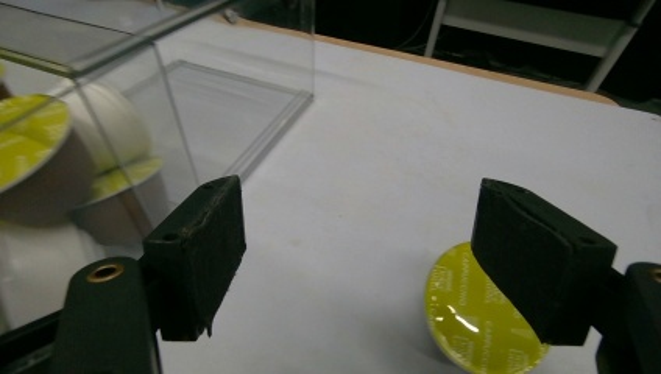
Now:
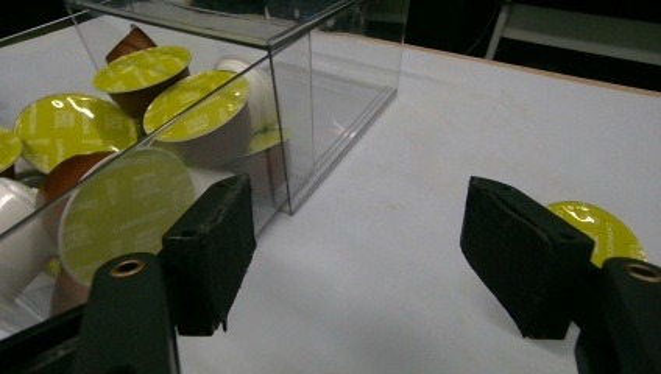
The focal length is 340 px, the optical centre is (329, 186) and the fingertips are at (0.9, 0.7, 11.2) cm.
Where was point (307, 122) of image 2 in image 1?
[183, 147]
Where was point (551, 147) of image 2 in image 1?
[472, 157]
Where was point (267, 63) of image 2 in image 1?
[79, 92]
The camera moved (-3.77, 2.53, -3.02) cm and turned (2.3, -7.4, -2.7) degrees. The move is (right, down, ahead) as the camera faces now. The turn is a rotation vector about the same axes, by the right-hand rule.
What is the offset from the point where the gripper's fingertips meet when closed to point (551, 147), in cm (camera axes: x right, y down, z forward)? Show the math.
Same point in image 1: (472, 157)
Lens distortion: small
Corrected for the turn = (472, 157) rotated by (-2.3, 7.4, 2.7) degrees = (528, 178)
Disparity in y = 178 - 147 = 31 px
Pixels from centre = 178 - 186 = -8 px
Depth = (focal length × move down - pixels from centre × move ahead) / disparity = (340 × 2.53 - (-8) × (-3.02)) / 31 = (860.2 - 24.16) / 31 = 836.04 / 31 = 27.0 cm
Right of the camera = (x - centre x) × depth / focal length = (551 - 329) × 27.0 / 340 = 17.6 cm
Down from the camera = (y - centre y) × depth / focal length = (147 - 186) × 27.0 / 340 = -3.1 cm
From the fingertips = (right, down, depth) - fingertips = (17.6, -3.1, 27.0) - (0.9, 0.7, 11.2) = (16.7, -3.8, 15.8) cm
Is that point where the fingertips would close? no
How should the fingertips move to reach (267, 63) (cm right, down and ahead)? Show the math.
Same point in image 1: (79, 92)
Lens distortion: small
Corrected for the turn = (79, 92) rotated by (-2.3, 7.4, 2.7) degrees = (147, 104)
Disparity in x = 147 - 267 = -120 px
Pixels from centre = 147 - 329 = -182 px
Depth = (focal length × move right - pixels from centre × move ahead) / disparity = (340 × (-3.77) - (-182) × (-3.02)) / (-120) = (-1281.8 - 549.64) / (-120) = -1831.44 / (-120) = 15.3 cm
Right of the camera = (x - centre x) × depth / focal length = (267 - 329) × 15.3 / 340 = -2.8 cm
Down from the camera = (y - centre y) × depth / focal length = (63 - 186) × 15.3 / 340 = -5.5 cm
From the fingertips = (right, down, depth) - fingertips = (-2.8, -5.5, 15.3) - (0.9, 0.7, 11.2) = (-3.7, -6.2, 4.1) cm
Is that point where the fingertips would close? no
